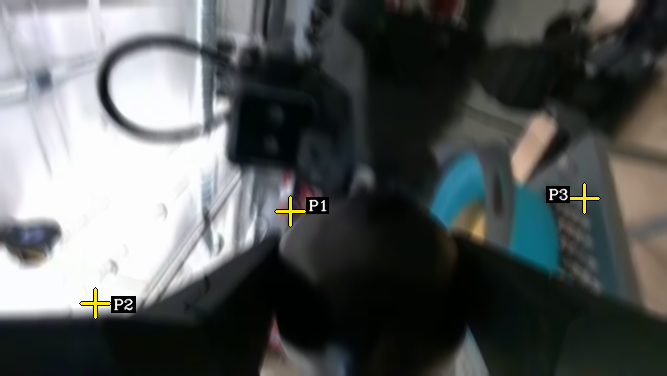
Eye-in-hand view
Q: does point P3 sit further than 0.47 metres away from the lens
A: nope
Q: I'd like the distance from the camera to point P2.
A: 3.25 metres
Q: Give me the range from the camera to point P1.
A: 5.44 metres
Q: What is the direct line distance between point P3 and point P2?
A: 4.07 metres
